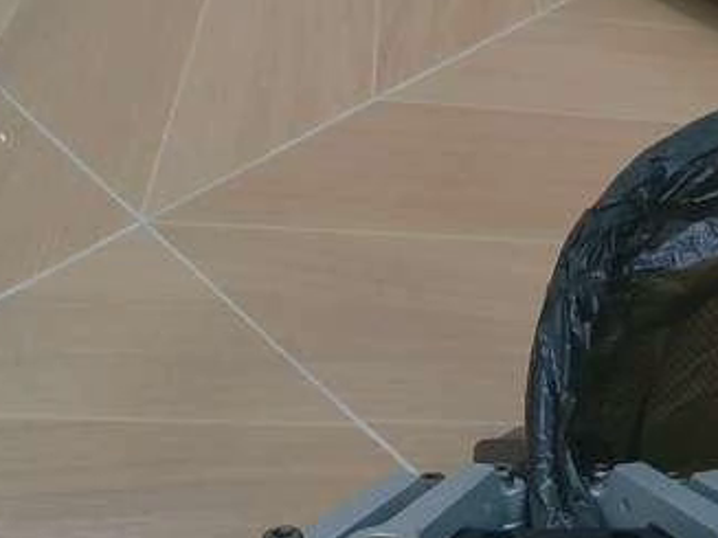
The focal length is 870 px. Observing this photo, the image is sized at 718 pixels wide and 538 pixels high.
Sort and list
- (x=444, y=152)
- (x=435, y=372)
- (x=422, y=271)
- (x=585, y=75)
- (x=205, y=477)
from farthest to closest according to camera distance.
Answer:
1. (x=585, y=75)
2. (x=444, y=152)
3. (x=422, y=271)
4. (x=435, y=372)
5. (x=205, y=477)

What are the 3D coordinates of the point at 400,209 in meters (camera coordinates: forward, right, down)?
(0.566, 0.028, -0.038)

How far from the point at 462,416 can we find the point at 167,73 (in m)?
0.350

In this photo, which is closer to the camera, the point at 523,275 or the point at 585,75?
the point at 523,275

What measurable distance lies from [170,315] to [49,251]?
87mm

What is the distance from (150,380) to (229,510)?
8.8cm

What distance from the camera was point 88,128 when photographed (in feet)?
1.994

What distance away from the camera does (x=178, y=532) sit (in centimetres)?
41.2

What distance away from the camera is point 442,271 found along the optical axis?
531mm

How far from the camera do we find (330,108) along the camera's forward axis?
0.634m

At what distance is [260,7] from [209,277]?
0.295m

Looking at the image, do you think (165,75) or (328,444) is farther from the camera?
(165,75)

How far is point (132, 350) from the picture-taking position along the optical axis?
48.4 cm

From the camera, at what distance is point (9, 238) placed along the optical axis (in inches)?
21.14

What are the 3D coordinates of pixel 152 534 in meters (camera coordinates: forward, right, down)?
(0.412, -0.092, 0.121)

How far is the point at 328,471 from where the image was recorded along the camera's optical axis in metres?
0.436

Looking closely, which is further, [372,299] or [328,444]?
[372,299]

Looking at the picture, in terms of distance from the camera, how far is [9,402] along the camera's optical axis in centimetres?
46.0

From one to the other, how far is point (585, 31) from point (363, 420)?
1.415 feet

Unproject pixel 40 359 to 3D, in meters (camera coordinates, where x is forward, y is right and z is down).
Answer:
(0.478, -0.162, 0.047)

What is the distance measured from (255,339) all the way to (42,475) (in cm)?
12.3

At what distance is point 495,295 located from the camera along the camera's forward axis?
519mm

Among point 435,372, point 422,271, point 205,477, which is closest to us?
point 205,477
